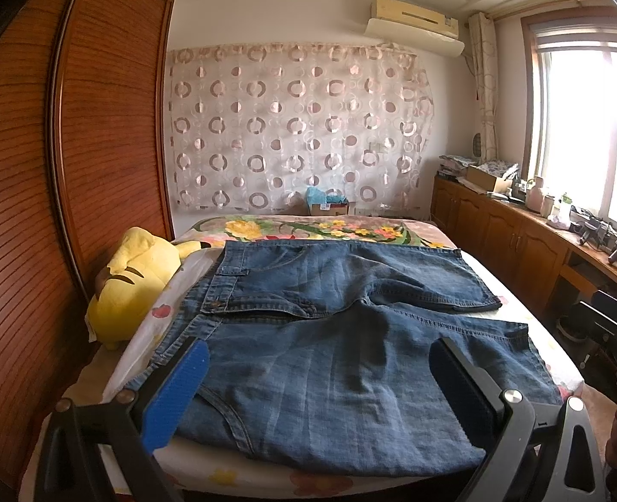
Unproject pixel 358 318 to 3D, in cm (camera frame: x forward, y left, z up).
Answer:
(31.8, -6.2, -8.3)

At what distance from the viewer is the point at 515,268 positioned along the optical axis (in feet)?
4.030

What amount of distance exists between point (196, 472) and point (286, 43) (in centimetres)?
235.5

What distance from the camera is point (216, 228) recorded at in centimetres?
135.7

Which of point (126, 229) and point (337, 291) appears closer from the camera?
point (337, 291)

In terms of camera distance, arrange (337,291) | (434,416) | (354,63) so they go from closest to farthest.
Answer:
(434,416), (337,291), (354,63)

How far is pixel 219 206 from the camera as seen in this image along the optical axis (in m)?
2.158

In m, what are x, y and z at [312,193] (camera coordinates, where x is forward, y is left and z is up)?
(2.123, -0.028, 0.466)

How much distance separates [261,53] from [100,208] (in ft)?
5.688

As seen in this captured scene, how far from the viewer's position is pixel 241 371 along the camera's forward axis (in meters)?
0.256

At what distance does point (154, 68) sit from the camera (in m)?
0.853

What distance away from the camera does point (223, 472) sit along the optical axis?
0.163 m

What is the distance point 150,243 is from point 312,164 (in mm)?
1650

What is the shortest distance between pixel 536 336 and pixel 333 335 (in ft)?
1.154

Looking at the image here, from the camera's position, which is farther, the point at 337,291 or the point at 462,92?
the point at 462,92

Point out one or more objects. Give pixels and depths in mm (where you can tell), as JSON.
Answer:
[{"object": "bright window", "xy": [613, 137]}, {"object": "circle-pattern curtain", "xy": [296, 137], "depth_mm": 1974}, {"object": "air conditioner", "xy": [414, 20]}, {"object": "yellow stuffed toy", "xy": [128, 288], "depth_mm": 519}, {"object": "tall wooden wardrobe", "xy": [107, 150], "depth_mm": 682}, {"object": "big bed", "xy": [410, 232], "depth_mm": 1449}]

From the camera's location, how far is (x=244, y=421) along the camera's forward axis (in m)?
0.198

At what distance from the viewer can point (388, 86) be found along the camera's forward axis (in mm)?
1792
